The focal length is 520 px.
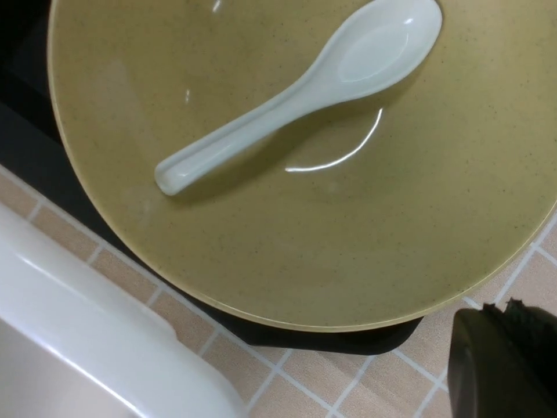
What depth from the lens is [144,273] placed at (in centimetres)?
29.0

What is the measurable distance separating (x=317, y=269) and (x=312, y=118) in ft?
0.30

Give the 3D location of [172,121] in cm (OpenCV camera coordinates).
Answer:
(-5.1, -4.2, 25.5)

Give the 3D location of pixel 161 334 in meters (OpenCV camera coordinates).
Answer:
(-0.032, 0.034, 0.145)

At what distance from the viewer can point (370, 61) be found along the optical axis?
27.2 centimetres

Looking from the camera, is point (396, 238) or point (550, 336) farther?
point (396, 238)

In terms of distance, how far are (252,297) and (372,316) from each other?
50mm

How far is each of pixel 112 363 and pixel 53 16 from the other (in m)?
0.14

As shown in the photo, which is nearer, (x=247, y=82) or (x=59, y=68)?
(x=59, y=68)

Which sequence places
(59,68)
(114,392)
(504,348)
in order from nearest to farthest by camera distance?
(504,348), (114,392), (59,68)

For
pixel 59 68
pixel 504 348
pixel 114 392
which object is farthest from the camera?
pixel 59 68

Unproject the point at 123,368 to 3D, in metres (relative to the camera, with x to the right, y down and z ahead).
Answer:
(-0.041, 0.042, 0.140)

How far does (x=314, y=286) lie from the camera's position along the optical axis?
0.757 ft

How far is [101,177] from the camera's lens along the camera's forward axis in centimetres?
21.8

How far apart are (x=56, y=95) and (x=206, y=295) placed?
0.323 ft

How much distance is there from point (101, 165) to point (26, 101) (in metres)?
0.10

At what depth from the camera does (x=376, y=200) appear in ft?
0.88

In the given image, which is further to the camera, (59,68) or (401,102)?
(401,102)

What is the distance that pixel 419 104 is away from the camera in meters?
0.28

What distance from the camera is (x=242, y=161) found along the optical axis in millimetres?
279

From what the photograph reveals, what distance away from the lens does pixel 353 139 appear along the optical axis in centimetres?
28.9

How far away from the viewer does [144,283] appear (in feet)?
0.95

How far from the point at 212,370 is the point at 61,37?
147 mm
